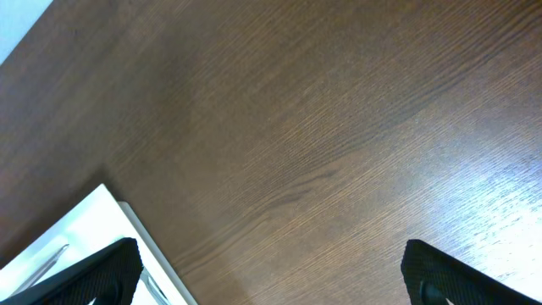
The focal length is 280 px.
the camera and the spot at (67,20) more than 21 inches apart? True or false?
false
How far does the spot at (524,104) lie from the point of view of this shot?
Around 27.7 centimetres.
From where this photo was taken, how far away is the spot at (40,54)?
39.3 centimetres or so.
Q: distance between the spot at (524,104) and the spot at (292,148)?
Close to 24.2 centimetres.
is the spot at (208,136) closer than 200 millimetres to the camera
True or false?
false
